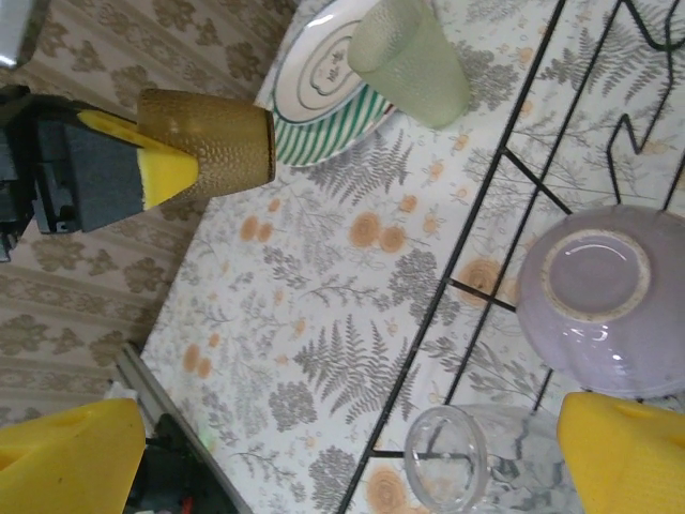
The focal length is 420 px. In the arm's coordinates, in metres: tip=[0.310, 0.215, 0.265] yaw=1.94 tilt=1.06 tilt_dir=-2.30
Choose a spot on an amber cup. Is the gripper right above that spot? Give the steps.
Amber cup: pixel (209, 134)
Going straight down, the gripper lands at: (593, 440)
Gap right in the picture: about -0.122 m
Gap up in the picture: about 0.169 m
Picture right, in the arm's axes = (cos(yaw), sin(yaw)) = (cos(1.94), sin(1.94)) = (-0.361, 0.933)
Picture up, in the arm's axes = (-sin(yaw), cos(yaw)) = (-0.933, -0.361)
Move = gap right * picture right + gap up * picture up = -0.122 * (-0.361, 0.933) + 0.169 * (-0.933, -0.361) = (-0.114, -0.175) m
Goal = tip + move = (0.310, 0.215) + (-0.114, -0.175) = (0.196, 0.040) m
Distance to move = sqrt((-0.114)^2 + (-0.175)^2) = 0.209 m
Lined up (within 0.02 m)? 0.209 >= 0.02, so no
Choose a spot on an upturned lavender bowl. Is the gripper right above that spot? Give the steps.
Upturned lavender bowl: pixel (605, 295)
Going straight down, the gripper lands at: (593, 440)
Gap right in the picture: about 0.040 m
Gap up in the picture: about 0.064 m
Picture right, in the arm's axes = (cos(yaw), sin(yaw)) = (cos(1.94), sin(1.94)) = (-0.361, 0.933)
Picture up, in the arm's axes = (-sin(yaw), cos(yaw)) = (-0.933, -0.361)
Move = gap right * picture right + gap up * picture up = 0.040 * (-0.361, 0.933) + 0.064 * (-0.933, -0.361) = (-0.074, 0.014) m
Goal = tip + move = (0.310, 0.215) + (-0.074, 0.014) = (0.236, 0.229) m
Distance to move = sqrt((-0.074)^2 + 0.014^2) = 0.075 m
Lined up (within 0.02 m)? 0.075 >= 0.02, so no
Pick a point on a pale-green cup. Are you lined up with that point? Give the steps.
Pale-green cup: pixel (412, 59)
Going straight down, the gripper lands at: (593, 440)
Gap right in the picture: about -0.041 m
Gap up in the picture: about 0.285 m
Picture right, in the arm's axes = (cos(yaw), sin(yaw)) = (cos(1.94), sin(1.94)) = (-0.361, 0.933)
Picture up, in the arm's axes = (-sin(yaw), cos(yaw)) = (-0.933, -0.361)
Move = gap right * picture right + gap up * picture up = -0.041 * (-0.361, 0.933) + 0.285 * (-0.933, -0.361) = (-0.251, -0.141) m
Goal = tip + move = (0.310, 0.215) + (-0.251, -0.141) = (0.059, 0.074) m
Distance to move = sqrt((-0.251)^2 + (-0.141)^2) = 0.288 m
Lined up (within 0.02 m)? 0.288 >= 0.02, so no
